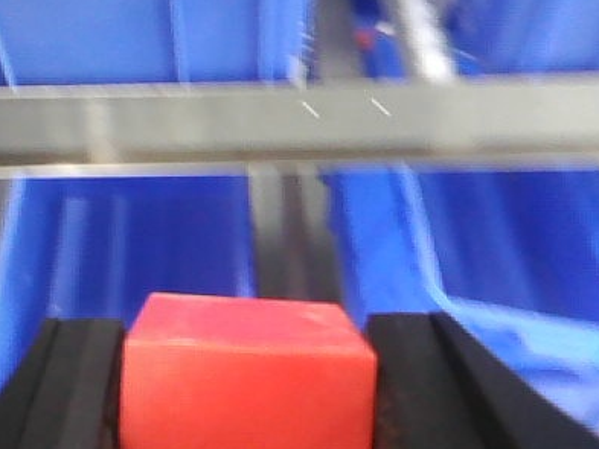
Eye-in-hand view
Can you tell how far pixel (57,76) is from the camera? Estimated at 23.1 inches.
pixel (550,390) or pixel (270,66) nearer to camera I'd say pixel (270,66).
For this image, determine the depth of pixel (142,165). Approximately 24.5 inches.
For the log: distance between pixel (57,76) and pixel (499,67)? About 14.3 inches apart.
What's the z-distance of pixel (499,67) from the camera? It's 24.9 inches away.
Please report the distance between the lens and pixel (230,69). Looks like 23.7 inches.
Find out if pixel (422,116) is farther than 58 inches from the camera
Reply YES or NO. NO
